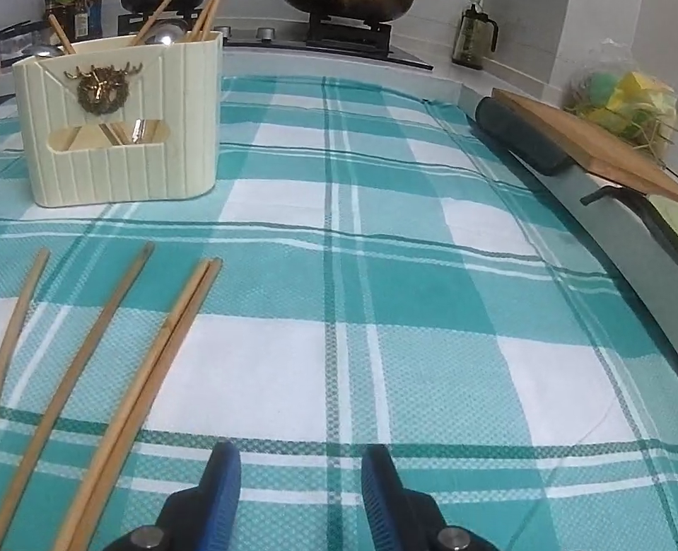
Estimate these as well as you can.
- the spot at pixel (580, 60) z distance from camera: 28.7 inches.
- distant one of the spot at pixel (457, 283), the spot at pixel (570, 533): The spot at pixel (457, 283).
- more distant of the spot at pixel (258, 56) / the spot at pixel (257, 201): The spot at pixel (258, 56).
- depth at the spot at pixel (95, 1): 35.9 inches.
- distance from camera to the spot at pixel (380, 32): 33.1 inches.
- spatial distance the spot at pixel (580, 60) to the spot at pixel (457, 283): 30.8 inches.
